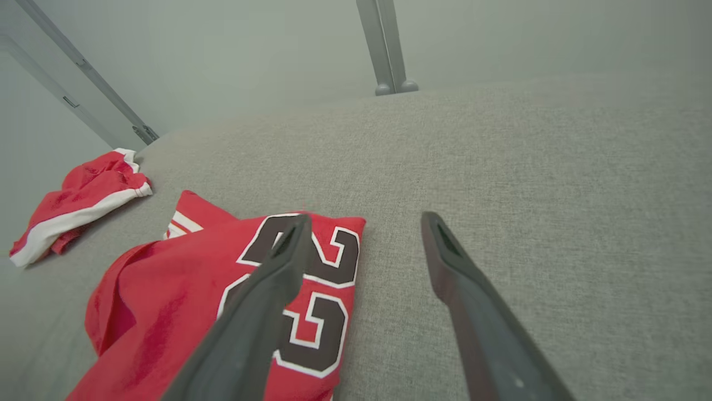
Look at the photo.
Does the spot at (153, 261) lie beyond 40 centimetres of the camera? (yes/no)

no

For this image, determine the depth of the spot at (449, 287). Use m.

roughly 0.082 metres

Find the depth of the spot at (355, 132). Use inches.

roughly 12.7 inches

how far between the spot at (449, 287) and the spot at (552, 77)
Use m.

roughly 0.341 metres

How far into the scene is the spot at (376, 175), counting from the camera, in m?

roughly 0.259 metres

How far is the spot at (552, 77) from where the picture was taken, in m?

roughly 0.307 metres

